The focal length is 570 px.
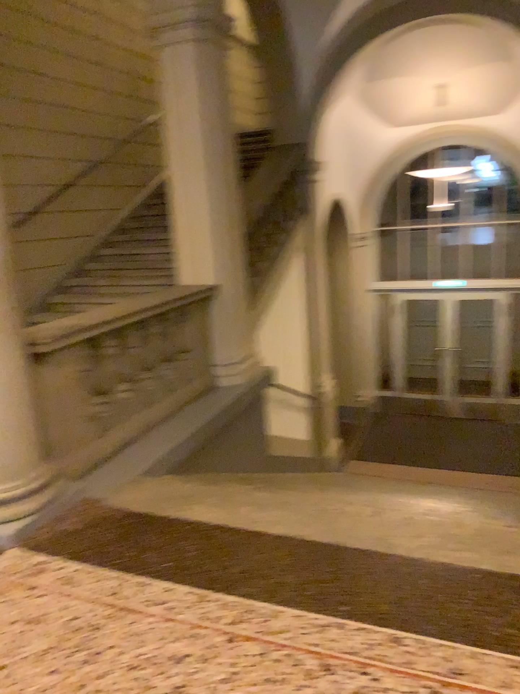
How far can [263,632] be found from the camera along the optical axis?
2.04 metres

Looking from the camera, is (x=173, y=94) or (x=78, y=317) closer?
(x=78, y=317)

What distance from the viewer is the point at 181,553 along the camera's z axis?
253cm

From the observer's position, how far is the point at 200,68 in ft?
15.0

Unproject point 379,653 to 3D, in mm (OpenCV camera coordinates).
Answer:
(401, 1046, 1915)

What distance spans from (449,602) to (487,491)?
1.00m

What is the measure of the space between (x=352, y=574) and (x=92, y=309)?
2.32 m

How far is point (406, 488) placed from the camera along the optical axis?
10.2 ft

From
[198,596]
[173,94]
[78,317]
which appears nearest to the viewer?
[198,596]

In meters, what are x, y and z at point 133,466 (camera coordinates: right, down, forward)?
(-0.77, 0.78, 3.52)

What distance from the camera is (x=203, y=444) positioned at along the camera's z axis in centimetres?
455

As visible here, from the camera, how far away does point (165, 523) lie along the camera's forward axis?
2793mm

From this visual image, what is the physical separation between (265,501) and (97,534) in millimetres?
834

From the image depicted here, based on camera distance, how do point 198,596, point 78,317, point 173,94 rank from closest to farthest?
point 198,596, point 78,317, point 173,94

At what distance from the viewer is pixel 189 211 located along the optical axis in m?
4.73

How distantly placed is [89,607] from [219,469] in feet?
6.57

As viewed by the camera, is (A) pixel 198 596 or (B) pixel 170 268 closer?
(A) pixel 198 596

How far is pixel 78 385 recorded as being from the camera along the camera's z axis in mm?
3533

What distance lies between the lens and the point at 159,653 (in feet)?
6.46

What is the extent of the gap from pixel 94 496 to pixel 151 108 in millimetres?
3099

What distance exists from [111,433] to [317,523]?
1.68 m

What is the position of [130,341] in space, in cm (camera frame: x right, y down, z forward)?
(-92, 2, 411)
